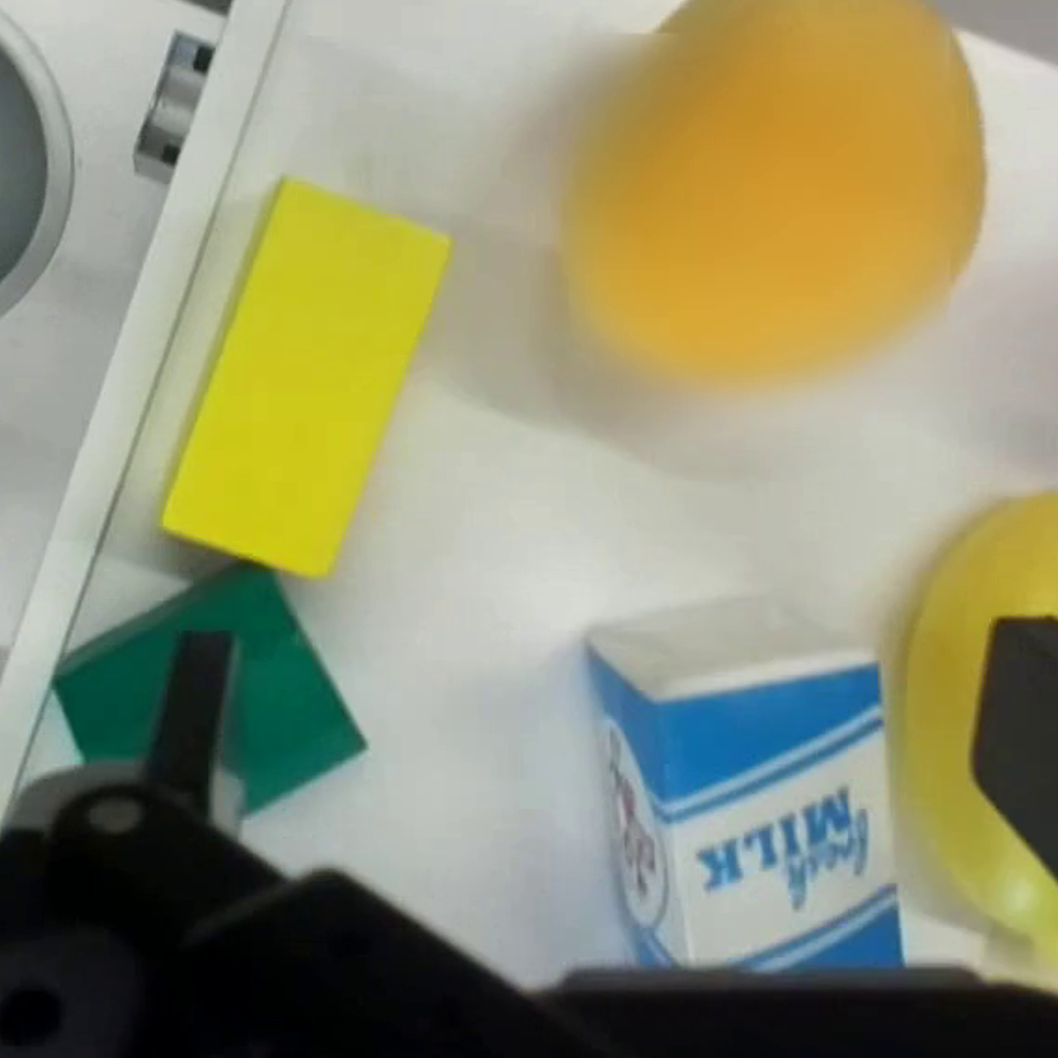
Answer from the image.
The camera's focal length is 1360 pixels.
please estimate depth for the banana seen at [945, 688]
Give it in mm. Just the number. 264
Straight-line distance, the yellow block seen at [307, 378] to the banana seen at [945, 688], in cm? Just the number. 14.2
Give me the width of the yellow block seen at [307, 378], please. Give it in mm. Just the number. 28
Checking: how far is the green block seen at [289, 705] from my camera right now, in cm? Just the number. 22.3
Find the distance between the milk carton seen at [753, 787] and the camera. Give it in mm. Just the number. 225
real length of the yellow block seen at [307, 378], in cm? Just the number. 5.7
